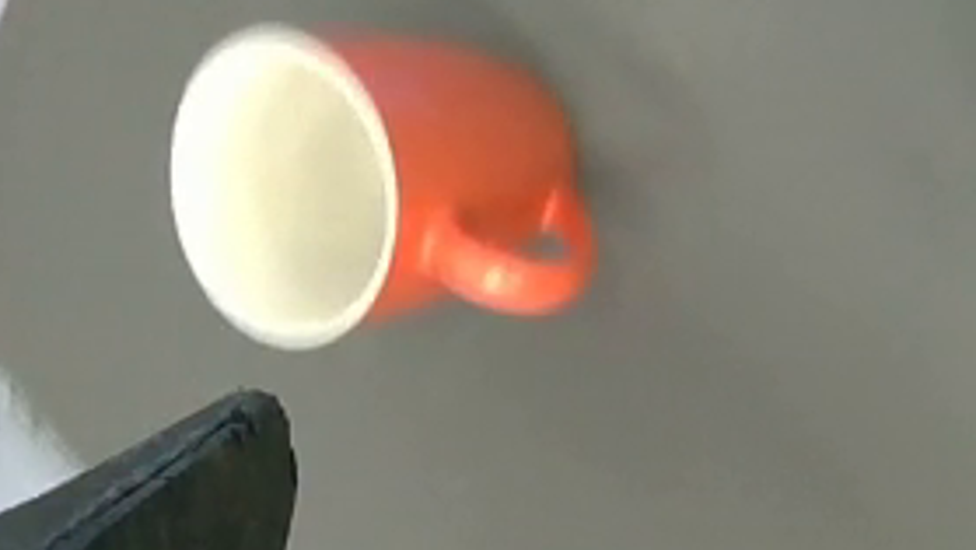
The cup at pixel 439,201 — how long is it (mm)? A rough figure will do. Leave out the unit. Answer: 120
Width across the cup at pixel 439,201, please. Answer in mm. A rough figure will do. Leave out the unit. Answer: 76
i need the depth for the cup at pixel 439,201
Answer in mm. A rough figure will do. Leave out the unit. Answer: 360
